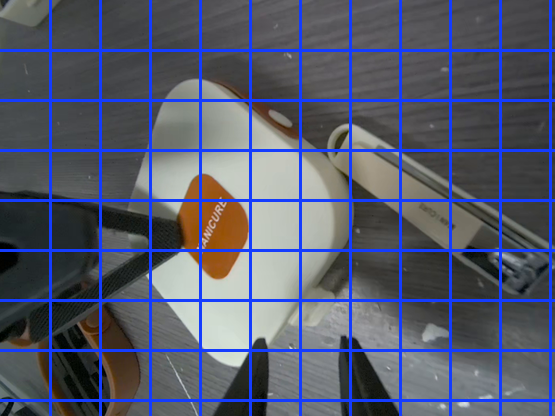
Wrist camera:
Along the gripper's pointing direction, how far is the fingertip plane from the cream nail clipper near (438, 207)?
About 2.2 centimeters.

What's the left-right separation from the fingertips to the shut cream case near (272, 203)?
Left 1.8 centimeters.

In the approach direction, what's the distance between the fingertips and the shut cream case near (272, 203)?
About 3.2 centimeters.

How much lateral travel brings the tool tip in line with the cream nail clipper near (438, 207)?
Right 4.3 centimeters.

